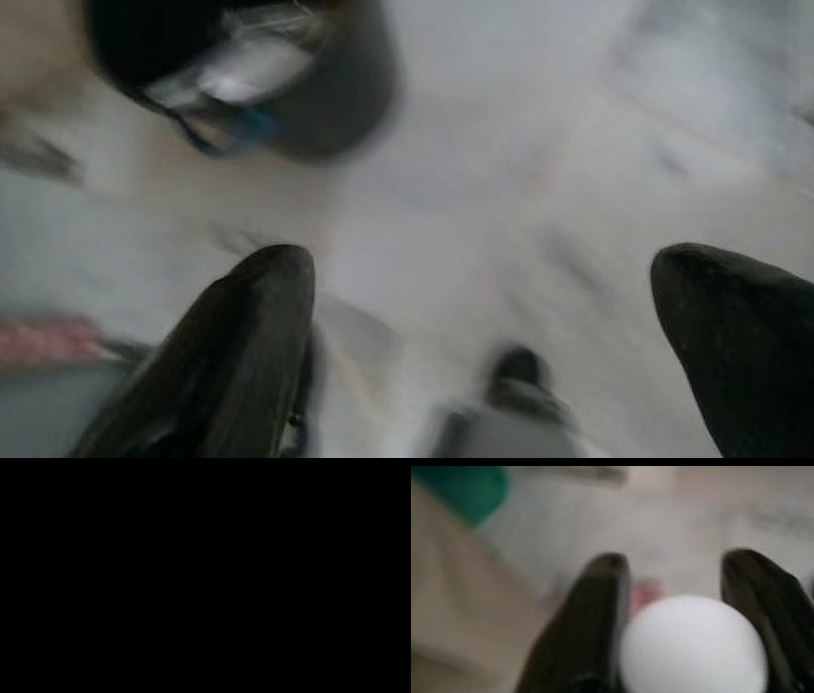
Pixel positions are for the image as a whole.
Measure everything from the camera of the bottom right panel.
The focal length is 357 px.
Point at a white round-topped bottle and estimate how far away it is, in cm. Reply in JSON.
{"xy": [692, 665], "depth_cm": 6.3}
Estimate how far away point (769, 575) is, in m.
0.08
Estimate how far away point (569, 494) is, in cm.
82.3
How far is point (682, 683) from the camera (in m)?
0.06
